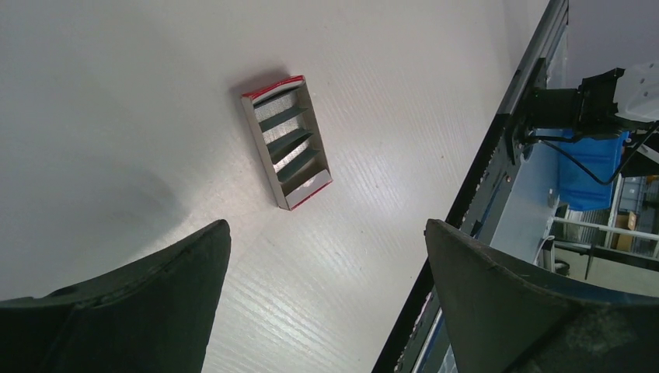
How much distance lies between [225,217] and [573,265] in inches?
172.52

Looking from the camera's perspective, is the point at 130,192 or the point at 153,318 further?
the point at 130,192

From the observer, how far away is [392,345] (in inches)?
13.20

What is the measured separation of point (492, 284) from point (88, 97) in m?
0.15

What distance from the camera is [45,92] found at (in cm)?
11.3

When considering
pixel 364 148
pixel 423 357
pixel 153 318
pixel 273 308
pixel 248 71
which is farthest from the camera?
pixel 423 357

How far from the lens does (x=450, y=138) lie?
35.8 centimetres

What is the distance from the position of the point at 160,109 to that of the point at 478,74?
36.2cm

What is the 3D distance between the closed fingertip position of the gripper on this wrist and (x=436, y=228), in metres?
0.05

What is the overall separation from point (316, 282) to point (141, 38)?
173 mm

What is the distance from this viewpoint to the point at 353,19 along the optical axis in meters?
0.22

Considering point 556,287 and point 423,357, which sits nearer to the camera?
point 556,287

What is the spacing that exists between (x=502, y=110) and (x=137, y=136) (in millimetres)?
483

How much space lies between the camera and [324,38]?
204mm

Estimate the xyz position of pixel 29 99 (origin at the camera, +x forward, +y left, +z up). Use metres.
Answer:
(0.111, 0.101, 0.030)

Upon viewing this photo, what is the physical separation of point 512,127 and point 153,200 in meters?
0.50

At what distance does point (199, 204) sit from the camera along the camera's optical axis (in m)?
0.16

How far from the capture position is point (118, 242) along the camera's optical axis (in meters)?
0.14

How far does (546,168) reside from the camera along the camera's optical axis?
0.75 meters

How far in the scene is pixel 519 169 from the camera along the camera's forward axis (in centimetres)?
57.2

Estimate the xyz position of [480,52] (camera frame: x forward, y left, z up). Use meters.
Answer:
(0.385, -0.171, 0.158)

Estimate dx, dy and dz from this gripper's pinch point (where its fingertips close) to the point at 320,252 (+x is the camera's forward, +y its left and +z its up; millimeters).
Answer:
(82, 6, -26)

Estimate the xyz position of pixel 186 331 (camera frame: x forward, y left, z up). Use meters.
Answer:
(0.103, 0.045, -0.044)

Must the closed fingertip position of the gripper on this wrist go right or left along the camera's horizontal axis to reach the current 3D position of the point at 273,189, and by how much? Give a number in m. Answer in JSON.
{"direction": "left", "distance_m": 0.032}

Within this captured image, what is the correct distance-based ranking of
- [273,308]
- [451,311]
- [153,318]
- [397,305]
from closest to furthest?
[153,318] < [451,311] < [273,308] < [397,305]

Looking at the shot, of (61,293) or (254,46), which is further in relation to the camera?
(254,46)

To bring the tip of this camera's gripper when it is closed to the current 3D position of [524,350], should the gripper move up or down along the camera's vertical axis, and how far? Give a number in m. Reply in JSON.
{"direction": "down", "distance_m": 0.019}
